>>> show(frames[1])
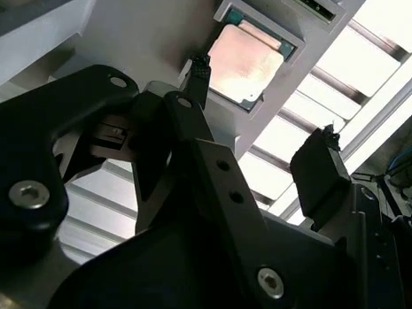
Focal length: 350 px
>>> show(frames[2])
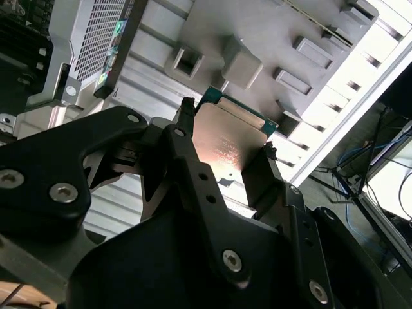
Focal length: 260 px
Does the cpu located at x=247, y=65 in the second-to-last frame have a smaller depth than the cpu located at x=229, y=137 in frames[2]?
No.
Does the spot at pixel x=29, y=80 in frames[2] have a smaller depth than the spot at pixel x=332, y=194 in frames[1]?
No.
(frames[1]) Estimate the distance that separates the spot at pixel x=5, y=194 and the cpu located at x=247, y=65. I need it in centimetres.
17 centimeters.
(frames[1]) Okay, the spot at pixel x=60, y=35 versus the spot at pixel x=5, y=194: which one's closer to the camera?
The spot at pixel x=5, y=194.
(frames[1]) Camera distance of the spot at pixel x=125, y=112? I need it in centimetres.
11 centimeters.
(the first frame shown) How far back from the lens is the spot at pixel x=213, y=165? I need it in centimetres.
9 centimeters.
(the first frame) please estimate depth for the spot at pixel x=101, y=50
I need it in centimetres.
24 centimeters.
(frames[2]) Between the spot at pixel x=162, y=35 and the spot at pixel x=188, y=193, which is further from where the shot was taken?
The spot at pixel x=162, y=35.
